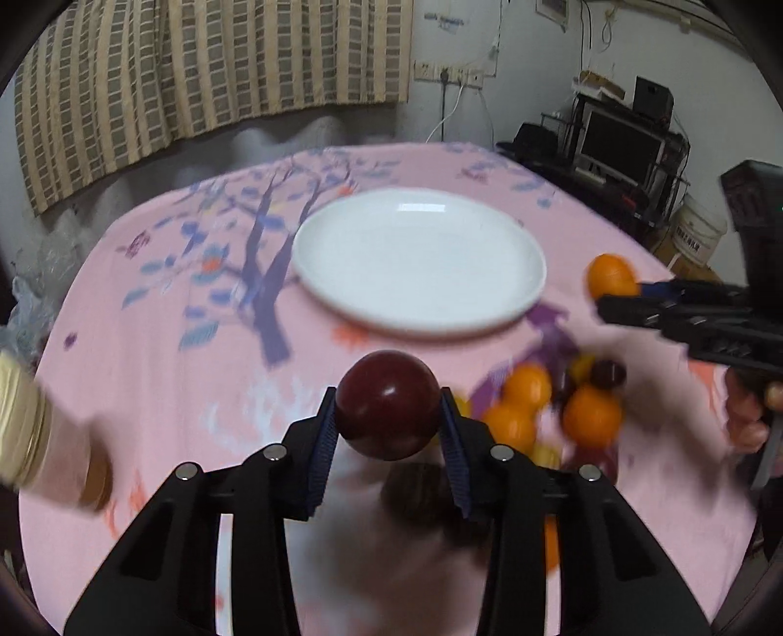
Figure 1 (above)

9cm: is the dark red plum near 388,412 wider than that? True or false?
False
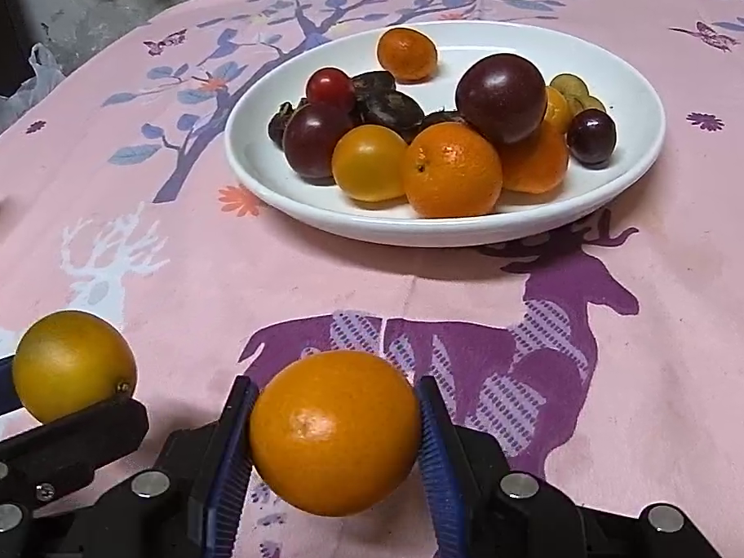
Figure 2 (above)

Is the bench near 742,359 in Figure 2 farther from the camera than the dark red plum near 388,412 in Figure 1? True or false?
True
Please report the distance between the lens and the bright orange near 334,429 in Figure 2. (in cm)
9.4cm
